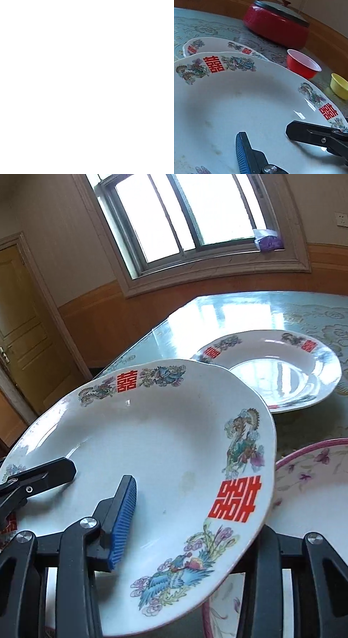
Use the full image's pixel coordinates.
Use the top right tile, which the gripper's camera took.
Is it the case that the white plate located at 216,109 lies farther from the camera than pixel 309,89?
No.
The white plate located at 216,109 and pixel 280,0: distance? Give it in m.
A string stretched from the white plate located at 216,109 to pixel 280,0 would measure 1.749 metres.
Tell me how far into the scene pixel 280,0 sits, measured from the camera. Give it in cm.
Pixel 280,0 appears at a camera distance of 160.8 centimetres.
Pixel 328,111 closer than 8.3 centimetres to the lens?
No.
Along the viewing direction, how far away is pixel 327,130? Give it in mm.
Looking through the camera, pixel 327,130 is about 149 millimetres away.
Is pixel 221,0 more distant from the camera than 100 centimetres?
Yes.
